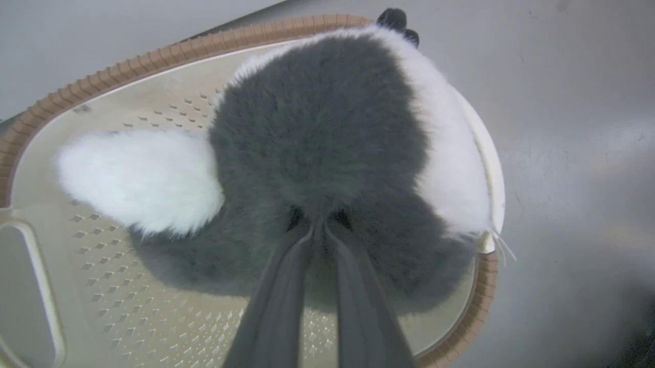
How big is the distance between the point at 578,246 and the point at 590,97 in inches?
8.42

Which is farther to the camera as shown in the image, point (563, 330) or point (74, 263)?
point (563, 330)

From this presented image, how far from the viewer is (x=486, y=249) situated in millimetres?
154

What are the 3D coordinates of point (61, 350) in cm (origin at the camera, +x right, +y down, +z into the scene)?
(-17.5, 11.4, 15.3)

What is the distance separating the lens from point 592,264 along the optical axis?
0.320 metres

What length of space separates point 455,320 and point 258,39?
22.5 centimetres

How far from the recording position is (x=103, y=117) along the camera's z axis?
179 millimetres

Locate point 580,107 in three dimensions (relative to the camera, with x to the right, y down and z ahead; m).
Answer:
(0.363, -0.102, 0.334)

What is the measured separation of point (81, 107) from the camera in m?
0.166

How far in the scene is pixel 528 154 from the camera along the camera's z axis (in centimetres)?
32.7

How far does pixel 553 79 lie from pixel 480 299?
36.2 centimetres

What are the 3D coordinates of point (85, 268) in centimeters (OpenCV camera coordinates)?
(-18.4, 6.9, 18.4)

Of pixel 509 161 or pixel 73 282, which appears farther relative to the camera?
pixel 509 161

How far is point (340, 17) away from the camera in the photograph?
0.164 metres

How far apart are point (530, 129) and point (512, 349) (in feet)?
0.963

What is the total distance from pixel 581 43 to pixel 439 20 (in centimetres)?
22.3

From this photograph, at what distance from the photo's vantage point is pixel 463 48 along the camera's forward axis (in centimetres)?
33.3

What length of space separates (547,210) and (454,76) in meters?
0.219

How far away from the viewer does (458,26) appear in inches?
13.17

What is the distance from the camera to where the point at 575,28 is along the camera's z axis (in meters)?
0.342

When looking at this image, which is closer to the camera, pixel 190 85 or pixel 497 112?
pixel 190 85
